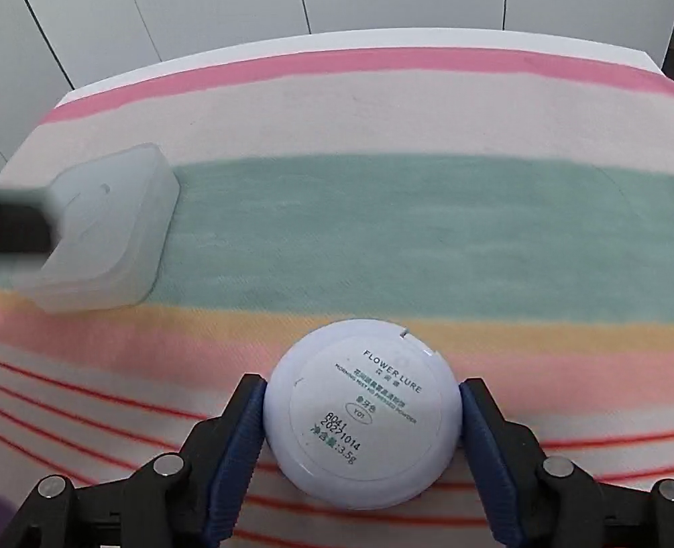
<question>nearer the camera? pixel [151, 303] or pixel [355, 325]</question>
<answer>pixel [355, 325]</answer>
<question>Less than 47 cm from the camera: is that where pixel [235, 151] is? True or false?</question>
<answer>true</answer>
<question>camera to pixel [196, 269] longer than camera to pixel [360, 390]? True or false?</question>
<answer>true</answer>
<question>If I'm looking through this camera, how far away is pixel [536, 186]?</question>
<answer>approx. 16.4 cm</answer>
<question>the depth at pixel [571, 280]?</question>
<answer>approx. 13.7 cm</answer>
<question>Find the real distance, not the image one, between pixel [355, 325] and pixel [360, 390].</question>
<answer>approx. 2.1 cm</answer>
